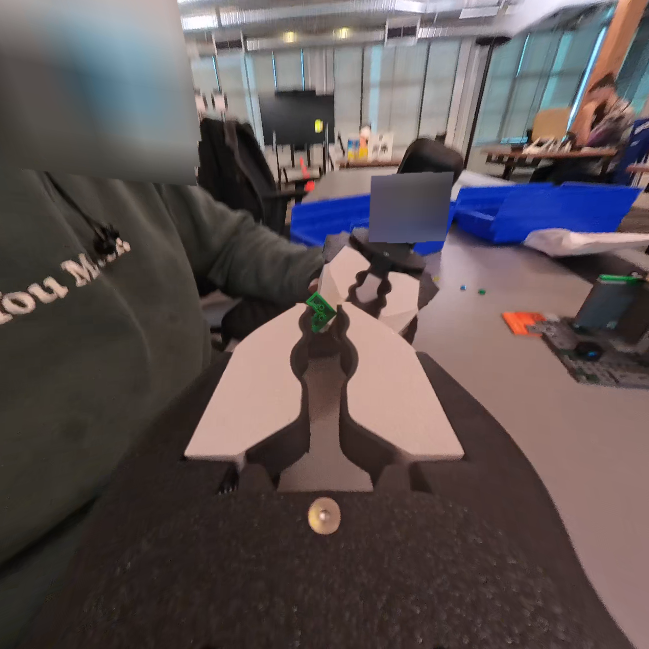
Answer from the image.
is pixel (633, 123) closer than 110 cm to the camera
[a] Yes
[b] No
b
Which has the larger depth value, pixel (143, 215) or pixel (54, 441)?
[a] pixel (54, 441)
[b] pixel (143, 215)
b
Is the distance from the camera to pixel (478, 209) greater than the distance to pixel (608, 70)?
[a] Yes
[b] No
b
